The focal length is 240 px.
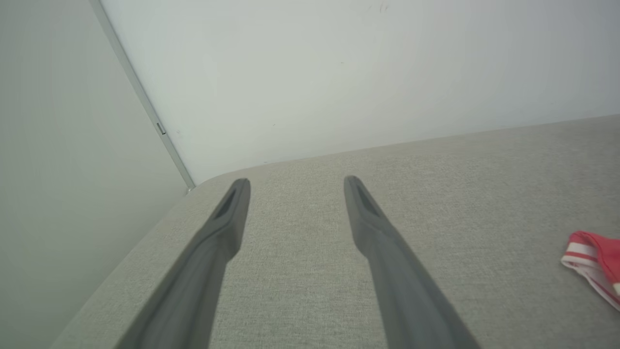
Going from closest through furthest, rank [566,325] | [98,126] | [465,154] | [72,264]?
[566,325]
[465,154]
[72,264]
[98,126]

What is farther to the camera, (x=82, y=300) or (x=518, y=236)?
(x=82, y=300)

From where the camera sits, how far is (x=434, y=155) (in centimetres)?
38.4

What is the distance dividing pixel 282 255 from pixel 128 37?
0.717m

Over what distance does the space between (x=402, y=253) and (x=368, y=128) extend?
0.603m

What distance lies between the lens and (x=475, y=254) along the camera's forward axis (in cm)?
21.4

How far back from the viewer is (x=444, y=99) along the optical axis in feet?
1.888

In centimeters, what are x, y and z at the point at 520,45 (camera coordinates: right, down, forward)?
(46.5, -26.9, 49.7)

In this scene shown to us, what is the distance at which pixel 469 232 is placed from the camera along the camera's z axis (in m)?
0.235

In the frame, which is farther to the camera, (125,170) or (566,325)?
(125,170)

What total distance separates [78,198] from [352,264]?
1.885 ft

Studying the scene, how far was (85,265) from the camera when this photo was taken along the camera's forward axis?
0.468m

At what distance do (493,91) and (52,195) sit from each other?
3.167ft

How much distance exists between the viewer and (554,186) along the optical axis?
0.842 feet

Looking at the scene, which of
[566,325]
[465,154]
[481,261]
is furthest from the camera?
[465,154]

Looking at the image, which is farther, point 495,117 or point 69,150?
point 495,117

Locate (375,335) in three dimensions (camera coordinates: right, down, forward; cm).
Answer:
(5.2, 13.1, 18.1)

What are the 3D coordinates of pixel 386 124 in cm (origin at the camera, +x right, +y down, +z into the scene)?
(20.5, -11.5, 62.7)

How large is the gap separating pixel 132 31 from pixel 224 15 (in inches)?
10.29

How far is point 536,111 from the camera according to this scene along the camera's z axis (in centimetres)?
55.4

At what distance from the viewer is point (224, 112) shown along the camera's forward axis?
2.225 ft

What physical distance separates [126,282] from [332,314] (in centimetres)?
28.4

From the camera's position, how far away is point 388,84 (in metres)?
0.578
